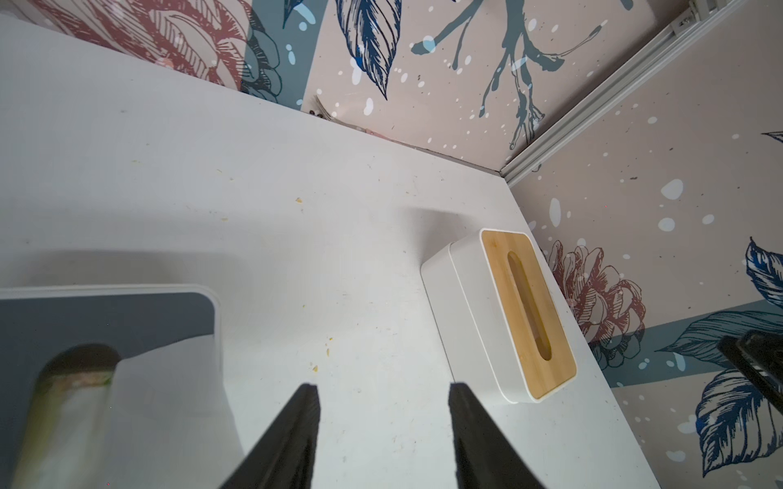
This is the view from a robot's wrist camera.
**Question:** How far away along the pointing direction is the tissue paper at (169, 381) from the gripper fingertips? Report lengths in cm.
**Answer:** 3.7 cm more.

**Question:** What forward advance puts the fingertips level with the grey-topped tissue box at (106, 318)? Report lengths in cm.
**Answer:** 5.5 cm.

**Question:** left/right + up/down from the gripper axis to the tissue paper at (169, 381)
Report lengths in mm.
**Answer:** You'd move 117 mm to the left and 43 mm down.

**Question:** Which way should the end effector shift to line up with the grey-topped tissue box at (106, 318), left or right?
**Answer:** Left, that's it.

